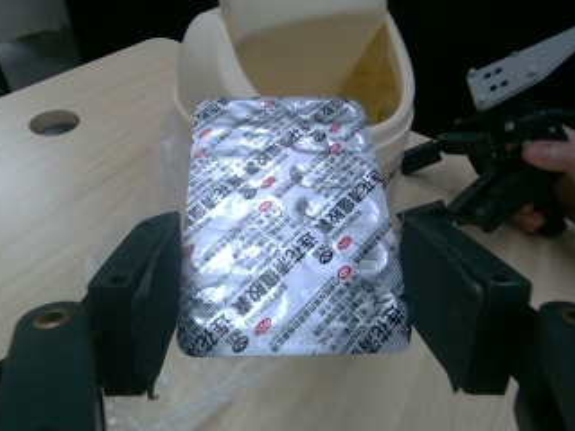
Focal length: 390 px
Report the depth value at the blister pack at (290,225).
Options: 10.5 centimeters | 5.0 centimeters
10.5 centimeters
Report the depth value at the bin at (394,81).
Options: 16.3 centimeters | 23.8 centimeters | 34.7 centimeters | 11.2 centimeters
23.8 centimeters
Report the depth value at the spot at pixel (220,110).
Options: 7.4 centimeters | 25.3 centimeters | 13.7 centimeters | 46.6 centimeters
13.7 centimeters
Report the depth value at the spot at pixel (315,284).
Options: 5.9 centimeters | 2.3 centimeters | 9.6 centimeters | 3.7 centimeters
9.6 centimeters
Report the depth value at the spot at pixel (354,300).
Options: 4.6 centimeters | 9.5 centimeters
9.5 centimeters
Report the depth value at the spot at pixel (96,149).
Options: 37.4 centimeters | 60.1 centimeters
37.4 centimeters
